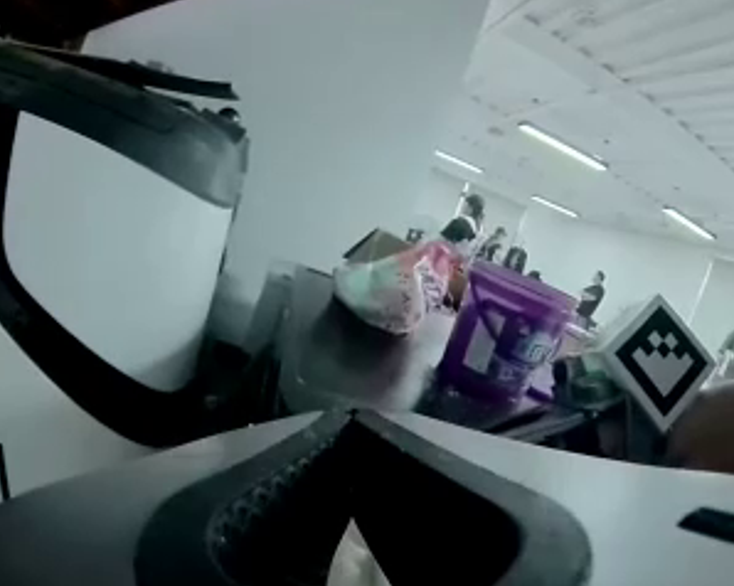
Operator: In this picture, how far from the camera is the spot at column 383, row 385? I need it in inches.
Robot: It's 17.3 inches away.
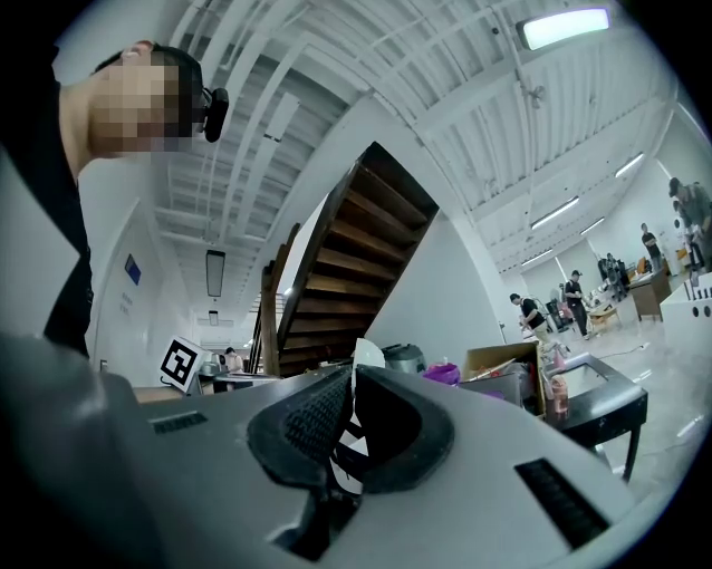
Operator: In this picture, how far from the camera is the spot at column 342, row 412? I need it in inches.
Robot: It's 3.7 inches away.
